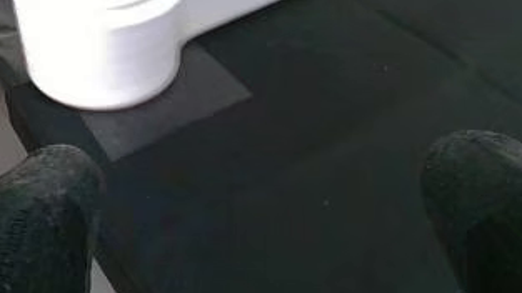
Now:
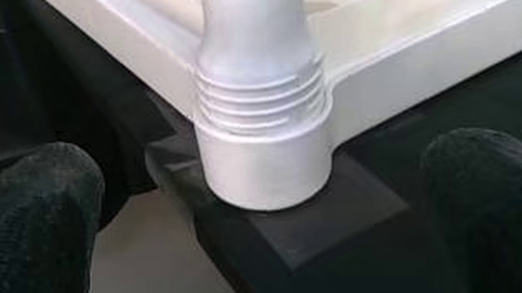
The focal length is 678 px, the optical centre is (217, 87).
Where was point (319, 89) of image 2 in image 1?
out of view
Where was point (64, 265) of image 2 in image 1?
on the gripper
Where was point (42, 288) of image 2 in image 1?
on the gripper
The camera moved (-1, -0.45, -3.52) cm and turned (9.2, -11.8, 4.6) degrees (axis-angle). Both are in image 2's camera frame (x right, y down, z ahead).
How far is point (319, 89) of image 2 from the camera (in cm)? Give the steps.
In image 1: out of view, so can't triangulate
Estimated depth ≈ 24.2 cm
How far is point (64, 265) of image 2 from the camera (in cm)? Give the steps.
In image 1: it moves with the camera, so can't triangulate
Estimated depth ≈ 8.0 cm
